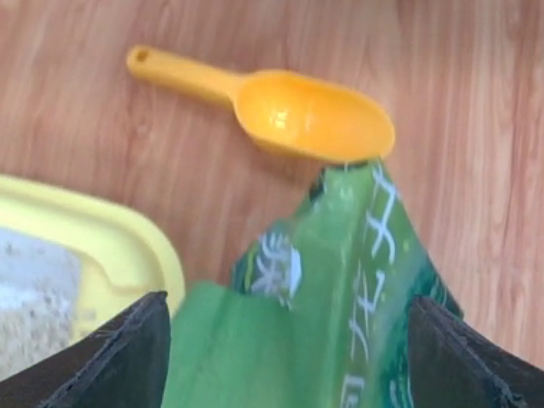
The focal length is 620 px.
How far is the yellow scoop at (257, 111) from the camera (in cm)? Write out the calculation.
Physical size ~ 5.3 cm
Opposite edges: (252, 137), (266, 70)
Size in the image = sqrt((266 - 252)**2 + (137 - 70)**2) = 68 px
Distance from the camera = focal length * physical size / size in the image = 620 * 5.3 / 68 = 48.3 cm
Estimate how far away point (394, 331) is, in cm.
31.3
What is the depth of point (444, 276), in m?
0.447
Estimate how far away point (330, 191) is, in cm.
26.2
